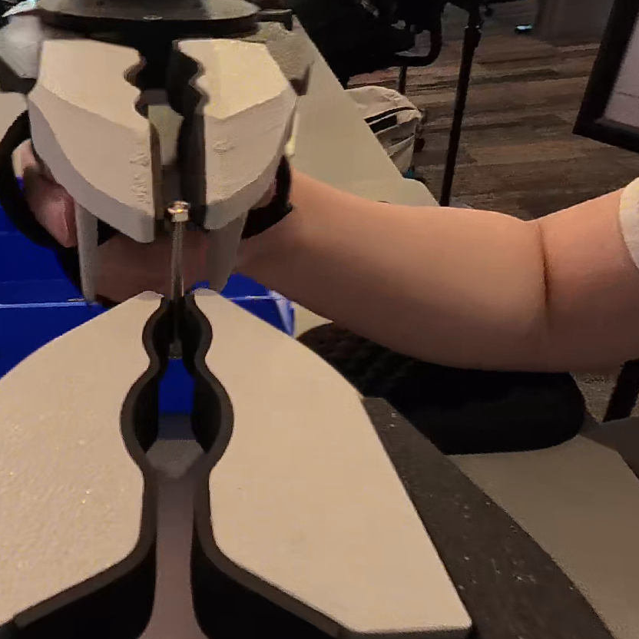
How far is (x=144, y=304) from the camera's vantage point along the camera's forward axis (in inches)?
4.50

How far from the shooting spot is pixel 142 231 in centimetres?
11.4

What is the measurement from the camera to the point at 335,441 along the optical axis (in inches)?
3.55

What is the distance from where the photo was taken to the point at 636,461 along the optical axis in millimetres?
556

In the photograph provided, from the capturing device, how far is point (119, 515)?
0.071 metres

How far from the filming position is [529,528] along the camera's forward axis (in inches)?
14.44

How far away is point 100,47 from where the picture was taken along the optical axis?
0.165 m
